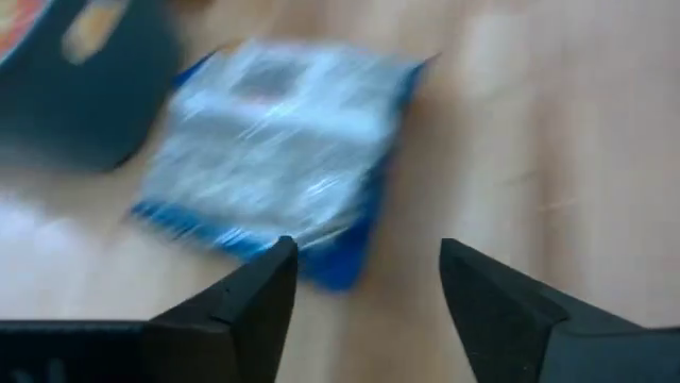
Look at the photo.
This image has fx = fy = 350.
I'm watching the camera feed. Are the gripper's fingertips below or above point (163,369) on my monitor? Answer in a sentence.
The gripper's fingertips appear above point (163,369) in the picture.
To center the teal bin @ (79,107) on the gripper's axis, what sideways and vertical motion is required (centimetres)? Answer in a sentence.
Relative to where the gripper currently aims, the teal bin lies 13.7 cm left and 3.9 cm up.
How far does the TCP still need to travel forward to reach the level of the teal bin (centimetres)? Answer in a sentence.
The forward offset of the teal bin from the gripper's fingertips along the tool axis is 7.0 cm.
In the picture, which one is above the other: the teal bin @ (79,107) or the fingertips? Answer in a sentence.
The teal bin @ (79,107) appears above the fingertips in the picture.
